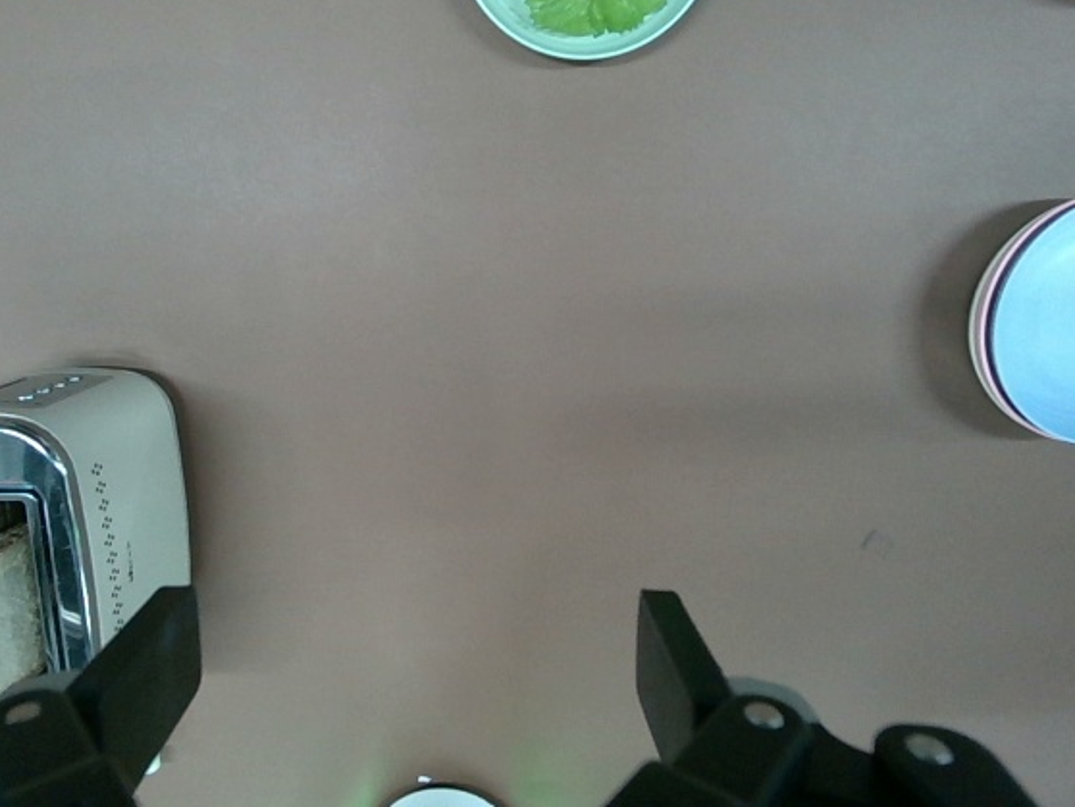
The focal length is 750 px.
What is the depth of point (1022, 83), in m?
0.573
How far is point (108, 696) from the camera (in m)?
0.115
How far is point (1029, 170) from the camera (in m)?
0.585
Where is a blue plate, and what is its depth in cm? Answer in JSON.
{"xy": [1047, 326], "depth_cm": 58.7}
